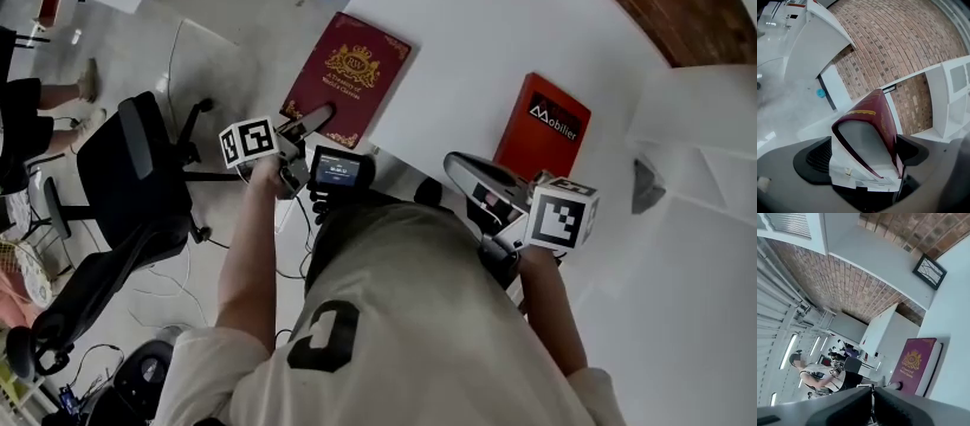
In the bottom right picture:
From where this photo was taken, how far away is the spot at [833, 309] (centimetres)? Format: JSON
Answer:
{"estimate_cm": 294.0}
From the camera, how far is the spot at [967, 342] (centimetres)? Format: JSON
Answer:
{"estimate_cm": 19.2}
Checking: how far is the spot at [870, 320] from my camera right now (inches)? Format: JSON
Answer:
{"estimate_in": 88.8}
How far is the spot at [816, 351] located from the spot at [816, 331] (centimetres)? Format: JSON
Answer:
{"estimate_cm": 85.1}
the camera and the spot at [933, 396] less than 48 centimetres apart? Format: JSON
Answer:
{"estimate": true}
